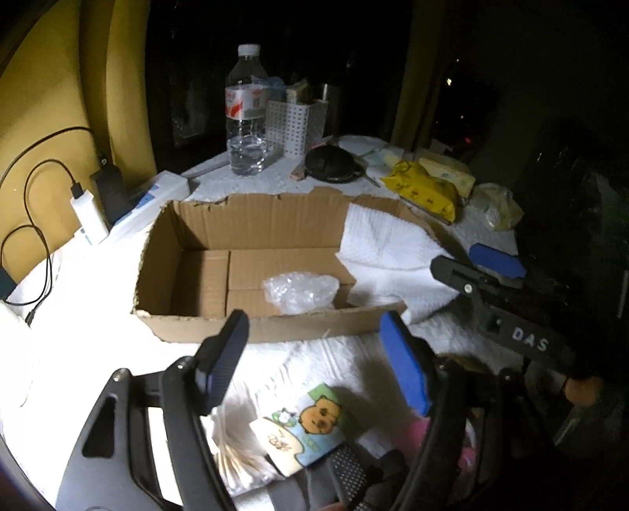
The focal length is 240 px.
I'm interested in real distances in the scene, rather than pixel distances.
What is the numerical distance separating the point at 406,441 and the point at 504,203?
18.46 inches

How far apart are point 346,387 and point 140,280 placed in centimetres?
18.3

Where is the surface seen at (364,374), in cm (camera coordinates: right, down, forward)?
(4.4, 10.4, 18.6)

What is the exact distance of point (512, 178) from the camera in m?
1.438

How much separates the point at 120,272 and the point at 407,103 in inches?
34.55

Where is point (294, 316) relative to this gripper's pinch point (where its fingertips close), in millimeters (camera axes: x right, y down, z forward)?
(-11, 3, 13)

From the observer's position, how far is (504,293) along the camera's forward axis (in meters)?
0.101

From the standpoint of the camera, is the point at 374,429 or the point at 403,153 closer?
the point at 374,429

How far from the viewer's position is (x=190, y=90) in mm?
406

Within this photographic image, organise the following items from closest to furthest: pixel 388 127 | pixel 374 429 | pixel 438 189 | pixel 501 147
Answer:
pixel 374 429, pixel 438 189, pixel 388 127, pixel 501 147

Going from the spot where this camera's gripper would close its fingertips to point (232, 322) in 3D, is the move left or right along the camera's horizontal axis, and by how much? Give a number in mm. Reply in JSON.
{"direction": "left", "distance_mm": 35}

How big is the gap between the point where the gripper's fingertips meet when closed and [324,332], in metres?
0.063

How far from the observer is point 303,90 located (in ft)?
1.200

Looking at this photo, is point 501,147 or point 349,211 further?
point 501,147

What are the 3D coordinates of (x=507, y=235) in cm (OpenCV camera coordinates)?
(40.7, -3.9, 38.3)

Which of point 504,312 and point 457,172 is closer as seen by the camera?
point 504,312

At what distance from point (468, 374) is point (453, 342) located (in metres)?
0.184

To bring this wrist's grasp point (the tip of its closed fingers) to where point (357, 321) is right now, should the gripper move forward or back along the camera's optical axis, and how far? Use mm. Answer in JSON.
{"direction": "forward", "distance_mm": 42}

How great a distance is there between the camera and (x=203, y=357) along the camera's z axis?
75 millimetres

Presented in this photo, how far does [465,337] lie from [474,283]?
0.474 feet

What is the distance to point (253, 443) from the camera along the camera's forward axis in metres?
0.132

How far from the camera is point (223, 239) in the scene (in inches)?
9.72

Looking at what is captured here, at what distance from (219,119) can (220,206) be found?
436 mm

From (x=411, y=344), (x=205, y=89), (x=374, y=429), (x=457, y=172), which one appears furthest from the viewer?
(x=205, y=89)

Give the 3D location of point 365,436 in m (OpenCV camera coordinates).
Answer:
(0.041, 0.143, 0.146)

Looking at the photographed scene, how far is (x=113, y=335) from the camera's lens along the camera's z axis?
0.532 feet

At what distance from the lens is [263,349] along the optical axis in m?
0.190
